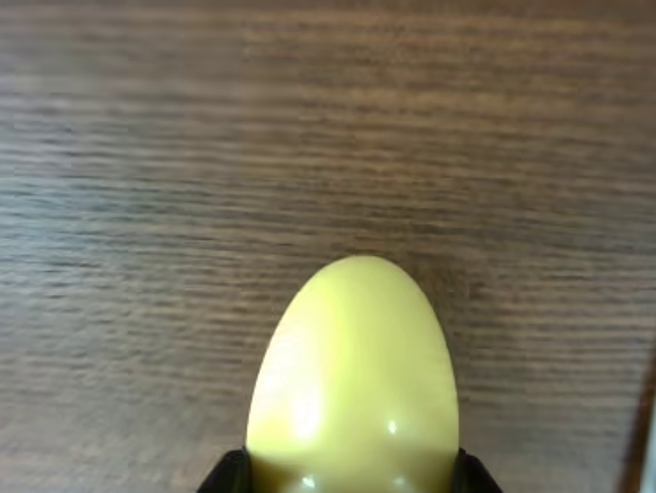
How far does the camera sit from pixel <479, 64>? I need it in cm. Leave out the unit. 10.3
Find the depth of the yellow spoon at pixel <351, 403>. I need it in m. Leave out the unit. 0.086
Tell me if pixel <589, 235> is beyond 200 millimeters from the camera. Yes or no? no
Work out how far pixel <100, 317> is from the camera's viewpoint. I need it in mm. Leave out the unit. 114
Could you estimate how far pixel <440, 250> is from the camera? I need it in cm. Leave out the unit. 10.7
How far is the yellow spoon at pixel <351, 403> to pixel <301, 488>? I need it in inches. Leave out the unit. 0.6
